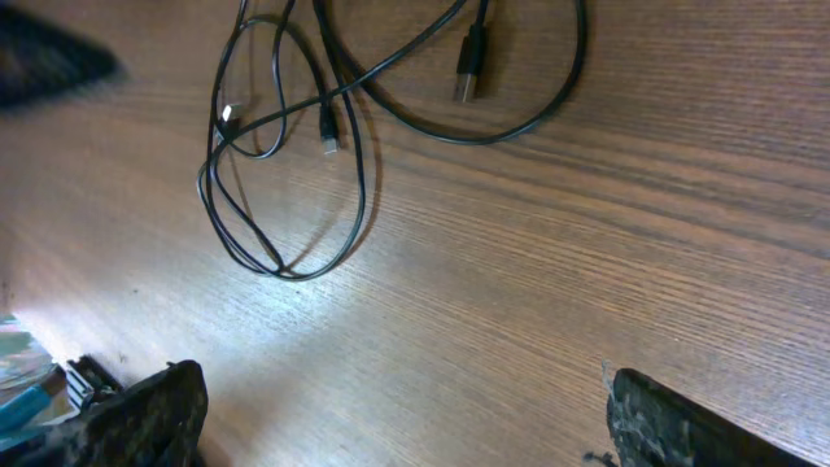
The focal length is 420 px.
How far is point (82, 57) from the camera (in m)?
0.194
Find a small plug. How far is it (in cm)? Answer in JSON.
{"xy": [474, 46], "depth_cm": 19.5}
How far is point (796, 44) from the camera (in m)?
0.139
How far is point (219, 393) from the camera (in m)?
0.366
